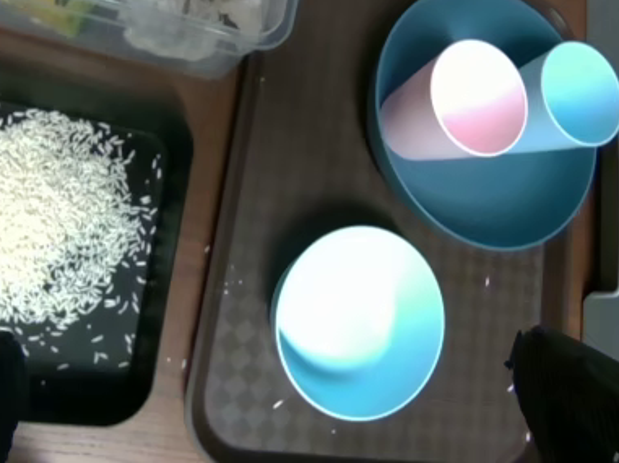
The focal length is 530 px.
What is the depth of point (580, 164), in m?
0.416
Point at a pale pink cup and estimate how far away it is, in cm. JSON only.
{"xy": [454, 88], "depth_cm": 37.2}
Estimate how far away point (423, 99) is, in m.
0.336
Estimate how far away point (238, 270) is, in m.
0.359
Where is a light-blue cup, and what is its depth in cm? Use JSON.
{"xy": [356, 306], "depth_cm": 37.4}
